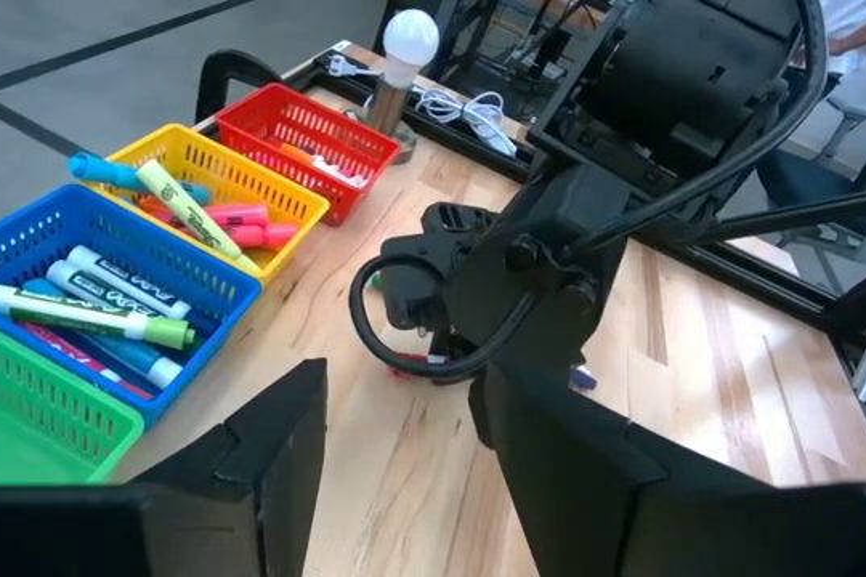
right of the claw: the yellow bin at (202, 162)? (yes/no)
no
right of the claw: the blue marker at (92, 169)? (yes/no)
no
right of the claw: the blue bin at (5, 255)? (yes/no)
no
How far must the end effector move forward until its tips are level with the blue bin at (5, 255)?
About 20.7 cm, forward only.
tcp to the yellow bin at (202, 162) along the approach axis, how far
35.4 cm in the pointing direction.
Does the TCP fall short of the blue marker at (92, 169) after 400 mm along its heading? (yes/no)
no
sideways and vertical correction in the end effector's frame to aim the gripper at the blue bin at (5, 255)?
Move the gripper 23.1 cm to the left and 3.0 cm down.
